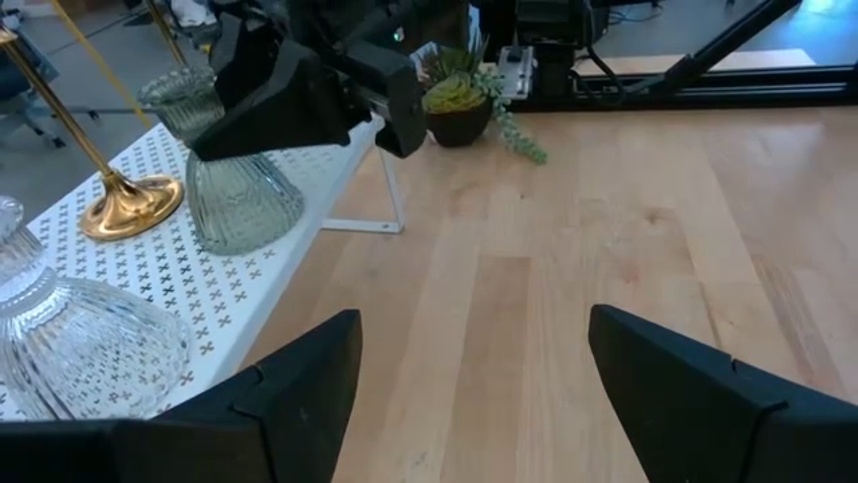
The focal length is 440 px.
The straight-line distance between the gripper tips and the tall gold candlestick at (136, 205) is 10.7in.
